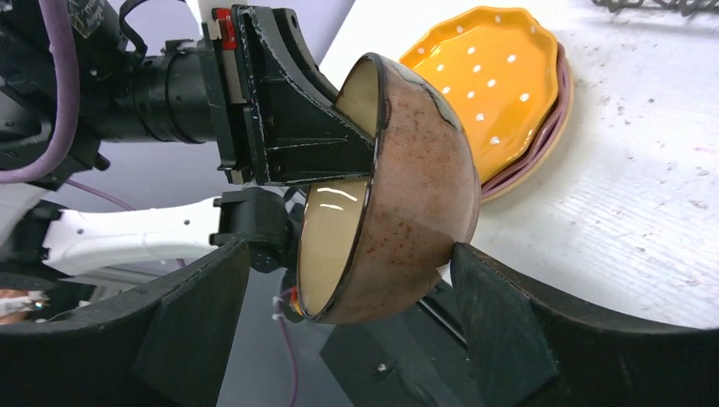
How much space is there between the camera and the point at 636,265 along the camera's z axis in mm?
266

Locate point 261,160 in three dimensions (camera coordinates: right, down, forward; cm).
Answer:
(-5.6, -2.5, 21.8)

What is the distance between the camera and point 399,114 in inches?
5.12

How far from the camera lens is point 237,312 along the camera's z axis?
0.135m

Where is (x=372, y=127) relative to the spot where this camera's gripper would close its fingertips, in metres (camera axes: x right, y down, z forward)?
(0.012, -0.062, 0.067)

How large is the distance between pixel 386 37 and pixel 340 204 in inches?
16.97

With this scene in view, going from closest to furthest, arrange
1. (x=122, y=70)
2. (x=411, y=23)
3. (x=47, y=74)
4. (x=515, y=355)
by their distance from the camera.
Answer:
(x=515, y=355), (x=47, y=74), (x=122, y=70), (x=411, y=23)

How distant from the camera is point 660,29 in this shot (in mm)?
304

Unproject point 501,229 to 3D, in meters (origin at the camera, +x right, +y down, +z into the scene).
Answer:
(0.136, 0.025, 0.346)

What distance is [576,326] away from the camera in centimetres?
6.7

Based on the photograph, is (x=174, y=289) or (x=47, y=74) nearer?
(x=174, y=289)

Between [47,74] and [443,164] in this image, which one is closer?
[443,164]

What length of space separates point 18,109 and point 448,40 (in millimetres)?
372

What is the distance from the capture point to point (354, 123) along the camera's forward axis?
0.717ft

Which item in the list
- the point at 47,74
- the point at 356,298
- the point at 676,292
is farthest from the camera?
the point at 676,292

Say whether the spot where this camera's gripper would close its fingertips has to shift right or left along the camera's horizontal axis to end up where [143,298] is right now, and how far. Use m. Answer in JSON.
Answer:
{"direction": "left", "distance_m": 0.047}

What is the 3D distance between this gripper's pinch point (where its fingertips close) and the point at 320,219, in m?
0.084

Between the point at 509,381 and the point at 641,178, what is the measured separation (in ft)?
0.877

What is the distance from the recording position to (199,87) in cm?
21.3

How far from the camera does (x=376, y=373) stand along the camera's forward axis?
38.9 centimetres

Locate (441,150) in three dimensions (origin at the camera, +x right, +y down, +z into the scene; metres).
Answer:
(0.031, -0.019, 0.136)

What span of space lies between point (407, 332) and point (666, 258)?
0.229m

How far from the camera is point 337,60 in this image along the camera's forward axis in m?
0.652

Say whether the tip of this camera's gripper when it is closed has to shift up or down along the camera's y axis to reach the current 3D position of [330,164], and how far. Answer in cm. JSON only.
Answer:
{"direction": "up", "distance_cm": 4.2}

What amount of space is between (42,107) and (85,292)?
0.331m

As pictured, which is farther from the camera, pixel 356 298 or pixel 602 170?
pixel 602 170

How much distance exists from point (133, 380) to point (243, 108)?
0.535ft
